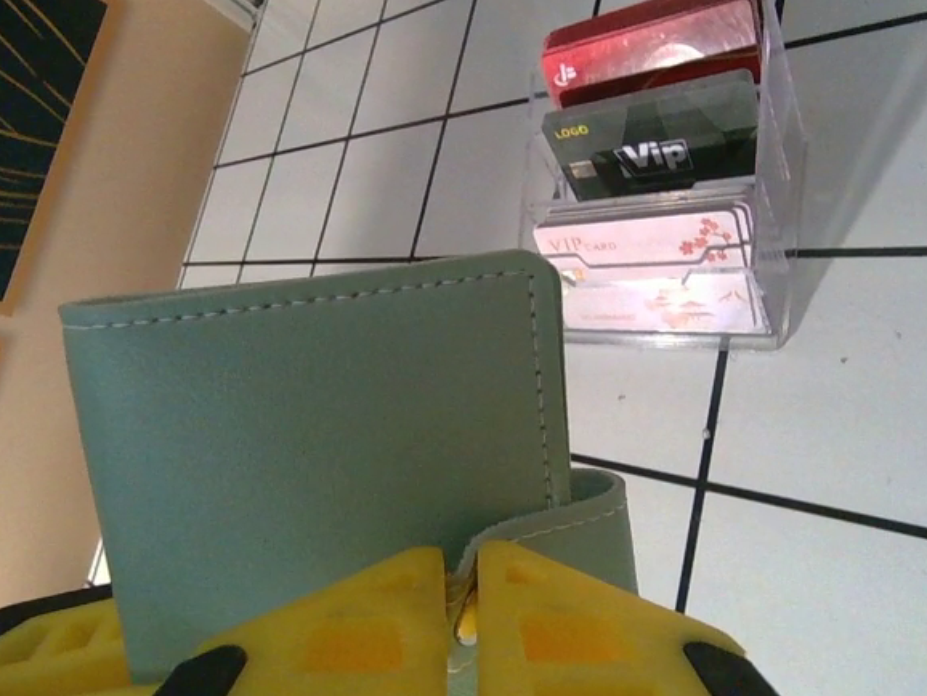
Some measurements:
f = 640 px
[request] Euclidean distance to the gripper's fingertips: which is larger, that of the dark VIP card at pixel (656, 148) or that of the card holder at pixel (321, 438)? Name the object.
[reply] the dark VIP card
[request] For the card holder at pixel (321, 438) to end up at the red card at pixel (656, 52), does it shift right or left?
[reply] right
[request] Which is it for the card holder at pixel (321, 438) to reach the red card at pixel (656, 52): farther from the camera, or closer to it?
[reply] farther
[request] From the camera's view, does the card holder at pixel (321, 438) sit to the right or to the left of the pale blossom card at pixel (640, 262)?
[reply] left
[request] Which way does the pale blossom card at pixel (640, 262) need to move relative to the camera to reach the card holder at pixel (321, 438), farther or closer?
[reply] closer
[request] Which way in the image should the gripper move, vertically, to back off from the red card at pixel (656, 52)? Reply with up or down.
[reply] down
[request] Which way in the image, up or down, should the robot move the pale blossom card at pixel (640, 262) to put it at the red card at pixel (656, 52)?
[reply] up
